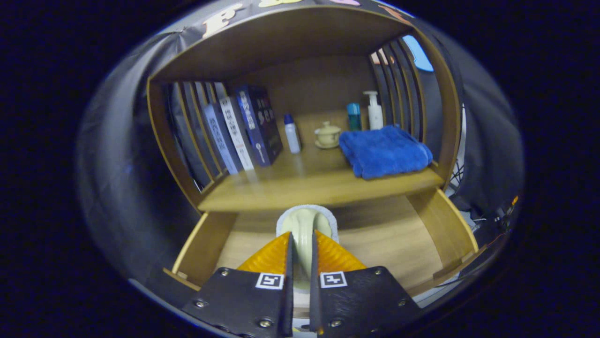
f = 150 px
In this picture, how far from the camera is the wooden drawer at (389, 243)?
approx. 9.9 inches
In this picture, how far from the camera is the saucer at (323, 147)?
approx. 17.5 inches
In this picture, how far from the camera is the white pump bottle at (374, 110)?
approx. 15.3 inches
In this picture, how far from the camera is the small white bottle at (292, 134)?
approx. 17.1 inches
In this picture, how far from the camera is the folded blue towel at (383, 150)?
approx. 10.3 inches
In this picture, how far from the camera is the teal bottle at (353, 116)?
approx. 15.7 inches
